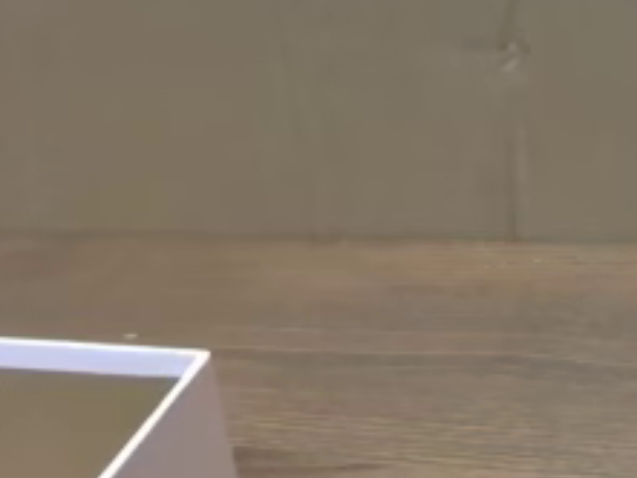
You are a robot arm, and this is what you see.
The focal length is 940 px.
Operator: Estimate how far from the lens the spot at (x=102, y=246) is. Measure in cm.
Robot: Depth: 73.5 cm.
Operator: Tell me the distance from the viewpoint to the spot at (x=56, y=269). Measure in cm.
Robot: 70.3 cm, roughly.
Operator: What's the distance from my viewpoint to the spot at (x=139, y=249) in cm?
Robot: Around 71.9 cm.
Operator: What is the true 3D distance from the spot at (x=56, y=269) to the spot at (x=50, y=171) in cm?
Robot: 8.6 cm or so.
Operator: Distance of the spot at (x=44, y=1) from the lens in cm?
Robot: That's 68.5 cm.
Operator: need distance the spot at (x=442, y=407) to the spot at (x=139, y=249)
Measure in cm.
Robot: My estimate is 32.7 cm.
